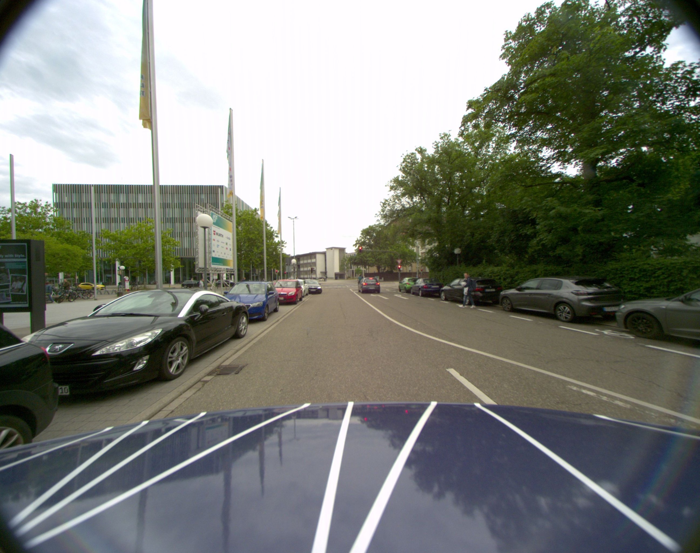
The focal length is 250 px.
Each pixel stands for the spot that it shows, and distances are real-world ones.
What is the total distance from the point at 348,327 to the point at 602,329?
7.57 metres

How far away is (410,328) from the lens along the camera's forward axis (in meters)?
7.58

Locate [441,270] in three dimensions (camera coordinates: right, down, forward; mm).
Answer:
(8949, -844, 24536)

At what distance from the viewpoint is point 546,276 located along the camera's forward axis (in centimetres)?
1198

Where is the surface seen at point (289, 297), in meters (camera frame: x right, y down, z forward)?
(-3.57, 1.08, 14.11)

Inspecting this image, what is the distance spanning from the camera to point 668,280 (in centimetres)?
748

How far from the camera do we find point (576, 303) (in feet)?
24.2

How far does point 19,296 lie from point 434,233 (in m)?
27.8

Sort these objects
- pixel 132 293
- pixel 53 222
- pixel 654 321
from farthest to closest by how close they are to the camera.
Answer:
pixel 53 222, pixel 132 293, pixel 654 321

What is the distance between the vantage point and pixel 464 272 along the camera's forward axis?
19.1 m

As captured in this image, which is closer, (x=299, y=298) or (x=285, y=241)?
(x=299, y=298)

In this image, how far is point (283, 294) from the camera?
14.0 meters

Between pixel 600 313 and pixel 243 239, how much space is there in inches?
1257

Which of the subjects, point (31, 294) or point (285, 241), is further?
point (285, 241)

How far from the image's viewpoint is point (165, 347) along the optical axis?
354 centimetres

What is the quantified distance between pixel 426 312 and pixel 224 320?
326 inches

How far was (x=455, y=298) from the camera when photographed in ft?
47.3

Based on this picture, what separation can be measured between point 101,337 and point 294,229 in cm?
5147

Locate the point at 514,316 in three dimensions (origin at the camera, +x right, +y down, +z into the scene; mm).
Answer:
(6413, 1468, 9675)

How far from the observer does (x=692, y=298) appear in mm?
5040

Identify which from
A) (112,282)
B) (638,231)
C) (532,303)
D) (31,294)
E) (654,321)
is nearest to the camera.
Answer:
(654,321)

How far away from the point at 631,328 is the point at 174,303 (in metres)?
10.2

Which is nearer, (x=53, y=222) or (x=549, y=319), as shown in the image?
(x=549, y=319)
